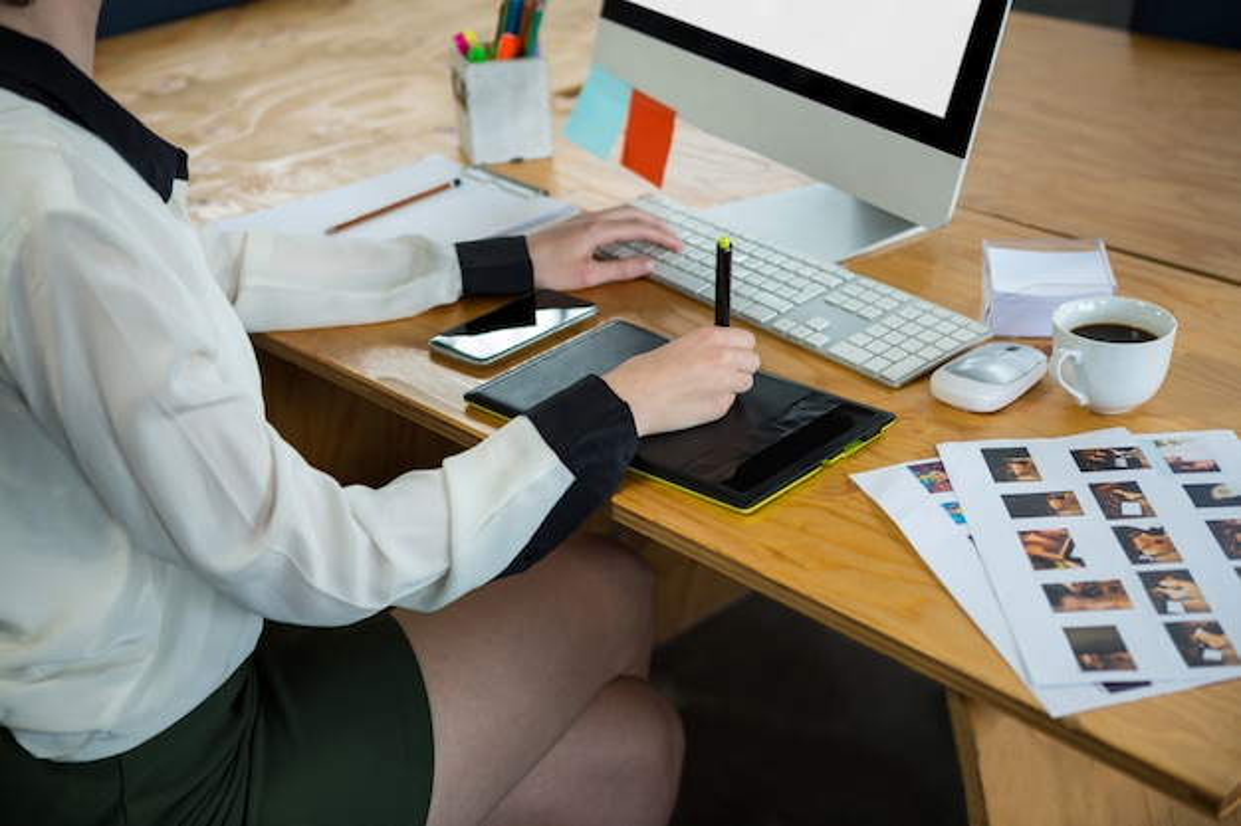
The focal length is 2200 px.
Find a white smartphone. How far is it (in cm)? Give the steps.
Pixel: (512, 327)
Opposite edges: (437, 351), (589, 302)
Apparent size = √((589 - 437)² + (351 - 302)²) = 160 px
Real size ≈ 11.6 cm
Distance = focal length · real size / apparent size = 2200 · 11.6 / 160 = 159.5 cm
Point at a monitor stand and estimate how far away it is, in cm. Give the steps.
Pixel: (815, 222)
Opposite edges: (706, 210), (924, 230)
Apparent size = √((924 - 706)² + (230 - 210)²) = 219 px
Real size ≈ 17.6 cm
Distance = focal length · real size / apparent size = 2200 · 17.6 / 219 = 176.8 cm
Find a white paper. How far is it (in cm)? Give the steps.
Pixel: (972, 585)
Opposite edges: (877, 470), (1107, 704)
Apparent size = √((1107 - 877)² + (704 - 470)²) = 328 px
Real size ≈ 19.8 cm
Distance = focal length · real size / apparent size = 2200 · 19.8 / 328 = 132.8 cm
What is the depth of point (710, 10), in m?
1.76
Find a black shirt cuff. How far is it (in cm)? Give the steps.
Pixel: (585, 454)
Opposite edges: (528, 567), (605, 383)
Apparent size = √((605 - 528)² + (567 - 383)²) = 199 px
Real size ≈ 12.5 cm
Distance = focal length · real size / apparent size = 2200 · 12.5 / 199 = 138.2 cm
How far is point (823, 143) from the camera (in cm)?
167.7
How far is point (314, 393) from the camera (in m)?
1.78
